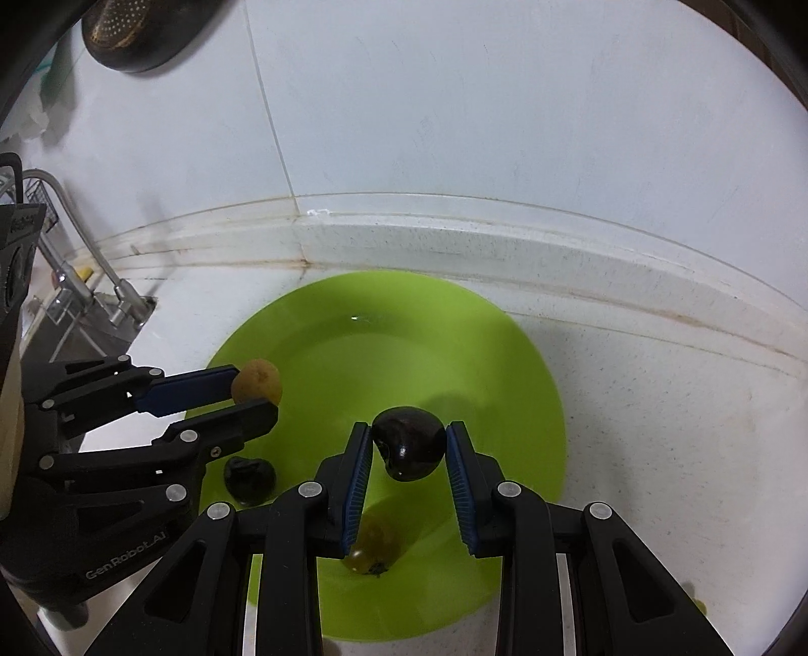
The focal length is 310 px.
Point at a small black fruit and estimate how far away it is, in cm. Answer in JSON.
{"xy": [250, 480], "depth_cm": 12.8}
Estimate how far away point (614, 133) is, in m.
0.123
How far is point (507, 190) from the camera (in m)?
0.181
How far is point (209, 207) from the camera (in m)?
0.241
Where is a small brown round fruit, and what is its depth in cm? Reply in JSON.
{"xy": [256, 381], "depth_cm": 13.6}
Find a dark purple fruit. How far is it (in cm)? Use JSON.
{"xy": [410, 449], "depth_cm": 10.9}
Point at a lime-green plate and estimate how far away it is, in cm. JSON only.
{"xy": [505, 353], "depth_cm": 17.0}
